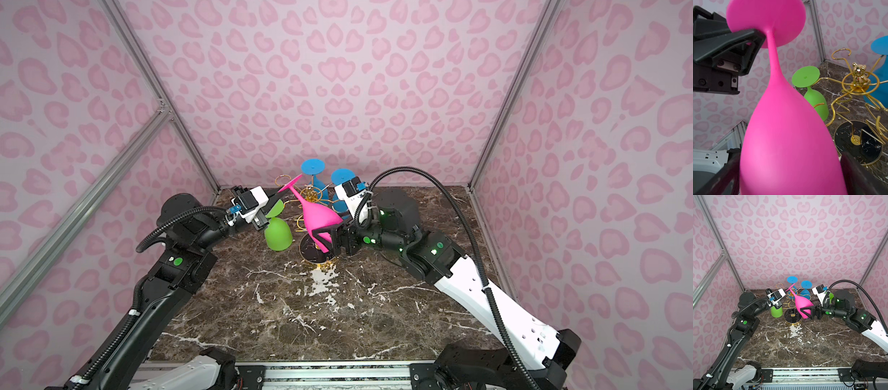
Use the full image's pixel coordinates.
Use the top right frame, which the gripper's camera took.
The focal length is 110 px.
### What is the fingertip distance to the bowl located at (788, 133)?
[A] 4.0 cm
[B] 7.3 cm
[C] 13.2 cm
[A]

